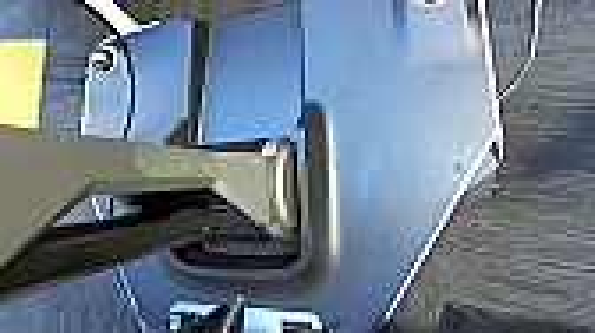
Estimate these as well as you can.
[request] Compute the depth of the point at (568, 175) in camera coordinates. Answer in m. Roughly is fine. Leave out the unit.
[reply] 0.56
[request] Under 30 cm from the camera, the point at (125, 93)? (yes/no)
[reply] no
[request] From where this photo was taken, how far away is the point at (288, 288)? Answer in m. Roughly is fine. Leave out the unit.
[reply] 0.40
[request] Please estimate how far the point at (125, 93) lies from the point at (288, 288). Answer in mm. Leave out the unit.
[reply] 414
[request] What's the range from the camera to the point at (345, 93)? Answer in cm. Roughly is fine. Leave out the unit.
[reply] 41
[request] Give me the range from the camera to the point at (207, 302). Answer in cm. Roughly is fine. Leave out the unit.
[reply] 44
